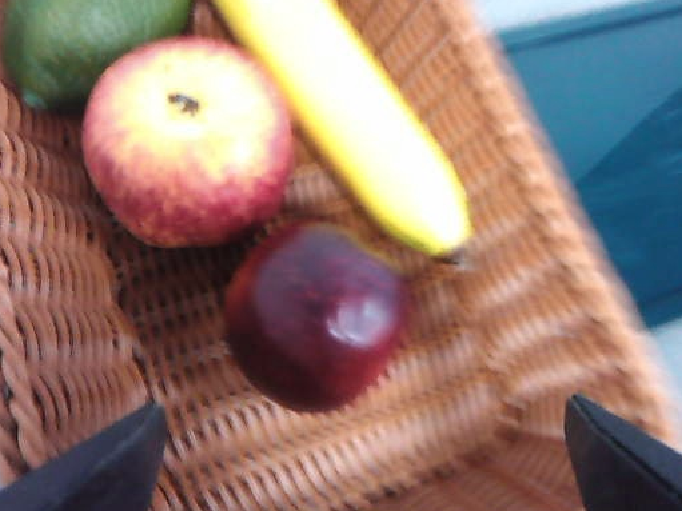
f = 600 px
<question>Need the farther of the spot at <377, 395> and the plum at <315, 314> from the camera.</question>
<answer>The spot at <377, 395> is further away.</answer>
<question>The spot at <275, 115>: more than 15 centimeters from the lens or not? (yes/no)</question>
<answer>yes</answer>
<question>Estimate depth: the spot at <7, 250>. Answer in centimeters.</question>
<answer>Somewhere near 19.4 centimeters.</answer>
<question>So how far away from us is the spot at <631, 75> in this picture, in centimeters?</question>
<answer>Its depth is about 31.6 centimeters.</answer>
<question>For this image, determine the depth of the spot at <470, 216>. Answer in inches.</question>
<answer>I'd say 9.5 inches.</answer>
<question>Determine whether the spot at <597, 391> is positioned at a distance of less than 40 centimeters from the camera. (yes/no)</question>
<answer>yes</answer>
